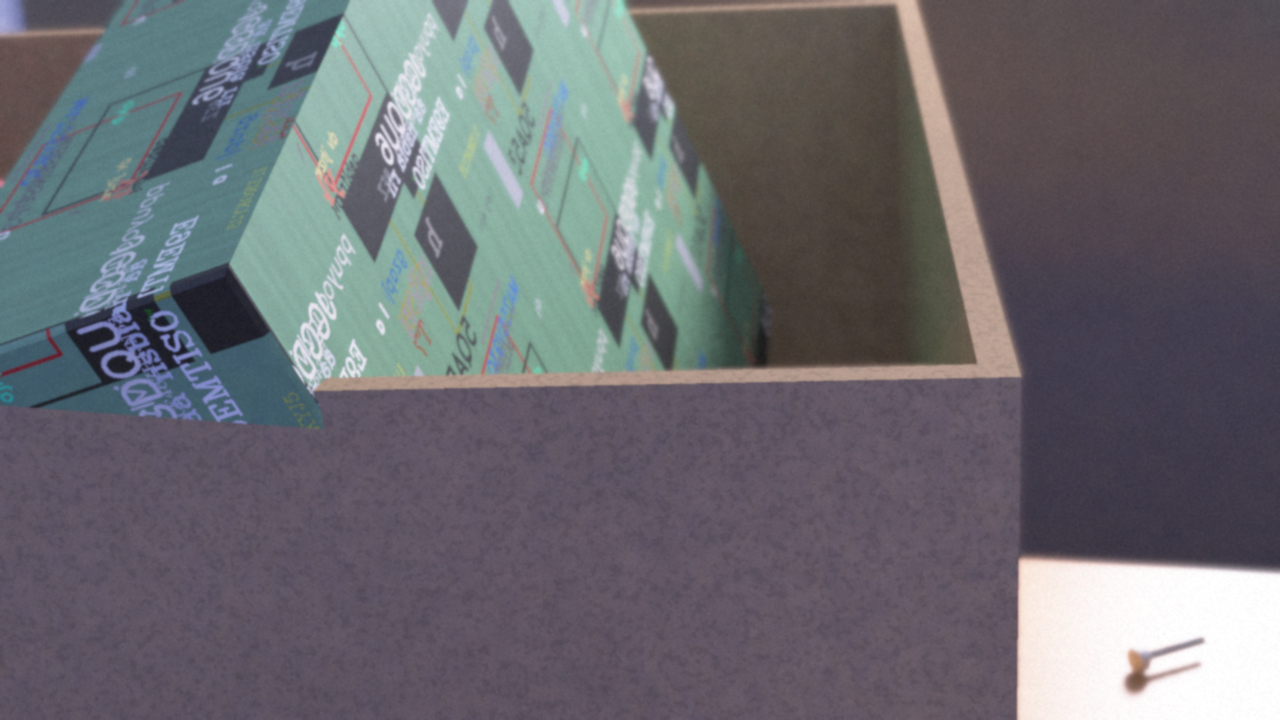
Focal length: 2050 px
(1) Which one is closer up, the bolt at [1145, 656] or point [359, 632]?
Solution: point [359, 632]
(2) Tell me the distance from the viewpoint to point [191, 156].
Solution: 29.4 cm
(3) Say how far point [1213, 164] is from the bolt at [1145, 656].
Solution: 34.4 cm
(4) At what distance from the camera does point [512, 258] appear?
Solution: 35.1 cm
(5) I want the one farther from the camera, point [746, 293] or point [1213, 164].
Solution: point [1213, 164]
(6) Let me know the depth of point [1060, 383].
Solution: 87.4 cm
